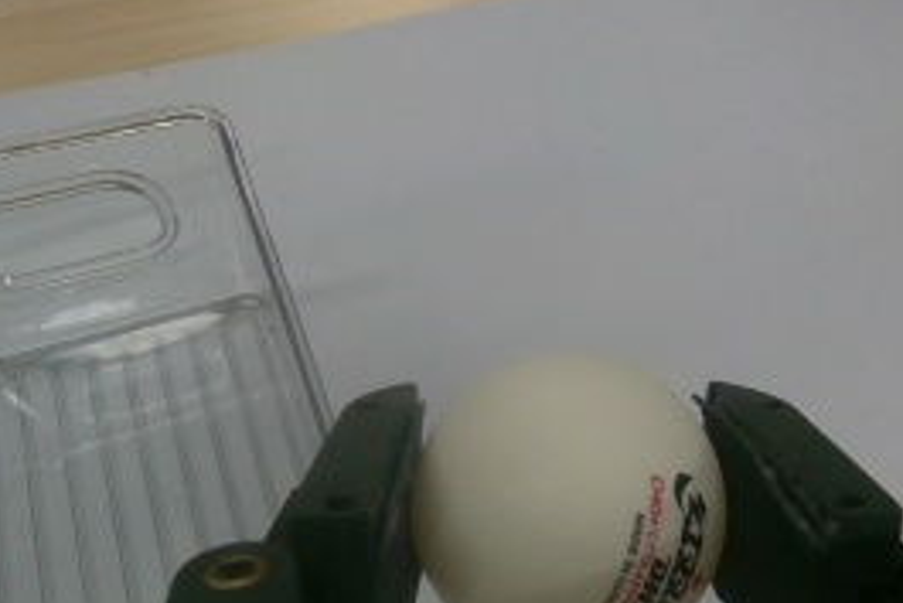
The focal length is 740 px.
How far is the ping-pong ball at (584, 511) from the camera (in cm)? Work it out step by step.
Physical size ≈ 3.6 cm
Opposite edges: (414, 511), (724, 511)
Apparent size = 724 - 414 = 310 px
Distance from the camera = focal length · physical size / apparent size = 740 · 3.6 / 310 = 8.6 cm
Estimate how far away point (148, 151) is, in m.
0.264
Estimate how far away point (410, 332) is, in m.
0.239
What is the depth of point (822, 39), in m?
0.324
